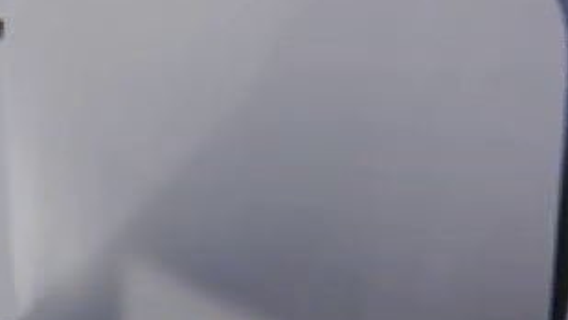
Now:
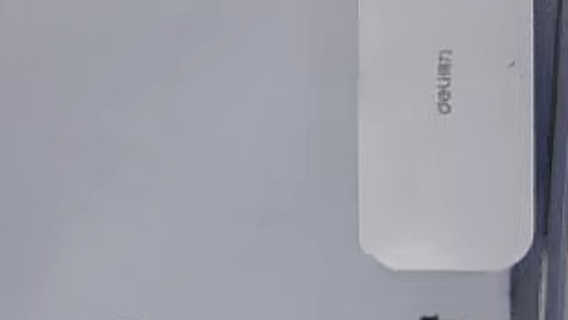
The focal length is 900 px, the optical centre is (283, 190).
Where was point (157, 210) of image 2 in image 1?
out of view
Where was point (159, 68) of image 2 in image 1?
out of view
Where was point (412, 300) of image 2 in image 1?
out of view
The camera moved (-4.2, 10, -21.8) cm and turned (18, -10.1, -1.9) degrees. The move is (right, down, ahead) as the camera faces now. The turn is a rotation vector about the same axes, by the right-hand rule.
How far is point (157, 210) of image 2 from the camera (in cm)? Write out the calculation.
In image 1: out of view, so can't triangulate
Estimated depth: about 37.4 cm
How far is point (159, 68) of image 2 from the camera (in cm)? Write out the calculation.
In image 1: out of view, so can't triangulate
Estimated depth: about 37.5 cm
